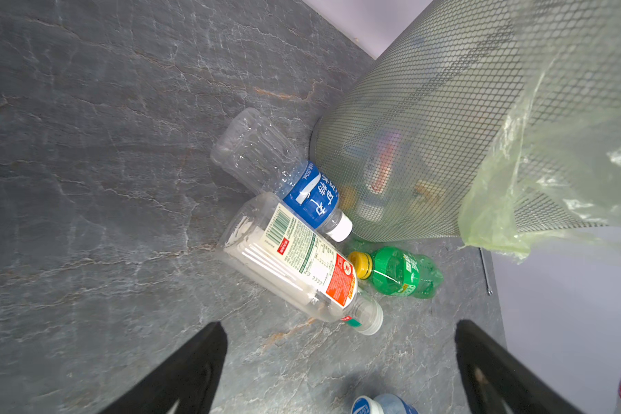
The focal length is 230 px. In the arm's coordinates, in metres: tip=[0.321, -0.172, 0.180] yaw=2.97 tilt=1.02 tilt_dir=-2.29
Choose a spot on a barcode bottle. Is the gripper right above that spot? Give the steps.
Barcode bottle: pixel (301, 265)
Spot straight below the gripper: (219, 312)
Offset right in the image ≈ 0.040 m
Offset up in the image ≈ 0.036 m
Image right, in the arm's axes = (cos(yaw), sin(yaw)) = (cos(2.97), sin(2.97)) = (-0.985, 0.171)
Image up, in the arm's axes = (-sin(yaw), cos(yaw)) = (-0.171, -0.985)
Move = offset right × image right + offset up × image up = 0.040 × (-0.985, 0.171) + 0.036 × (-0.171, -0.985) = (-0.046, -0.029) m
New position = tip + move = (0.321, -0.172) + (-0.046, -0.029) = (0.275, -0.201) m
Distance to move = √((-0.046)² + (-0.029)²) = 0.054 m
Lined up (within 0.02 m)? 0.054 ≥ 0.02, so no
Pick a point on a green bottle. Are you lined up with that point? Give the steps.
Green bottle: pixel (401, 272)
Spot straight below the gripper: (219, 312)
Offset right in the image ≈ 0.201 m
Offset up in the image ≈ 0.040 m
Image right, in the arm's axes = (cos(yaw), sin(yaw)) = (cos(2.97), sin(2.97)) = (-0.985, 0.171)
Image up, in the arm's axes = (-sin(yaw), cos(yaw)) = (-0.171, -0.985)
Move = offset right × image right + offset up × image up = 0.201 × (-0.985, 0.171) + 0.040 × (-0.171, -0.985) = (-0.205, -0.005) m
New position = tip + move = (0.321, -0.172) + (-0.205, -0.005) = (0.116, -0.177) m
Distance to move = √((-0.205)² + (-0.005)²) = 0.205 m
Lined up (within 0.02 m)? 0.205 ≥ 0.02, so no
